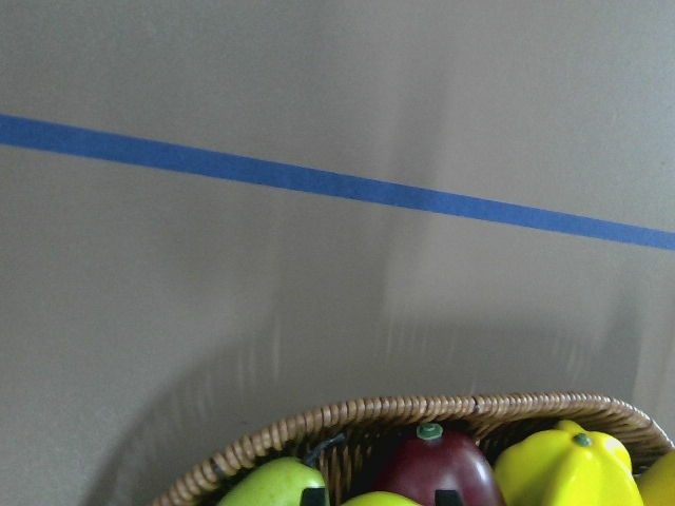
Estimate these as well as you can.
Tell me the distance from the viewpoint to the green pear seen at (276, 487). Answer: 6.4 in
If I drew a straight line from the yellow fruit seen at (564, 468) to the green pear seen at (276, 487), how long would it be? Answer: 4.8 in
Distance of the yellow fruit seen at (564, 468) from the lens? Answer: 7.9 in
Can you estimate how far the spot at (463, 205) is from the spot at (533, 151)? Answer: 1.8 in
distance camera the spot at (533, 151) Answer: 9.4 in
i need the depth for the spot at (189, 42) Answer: 7.0 in
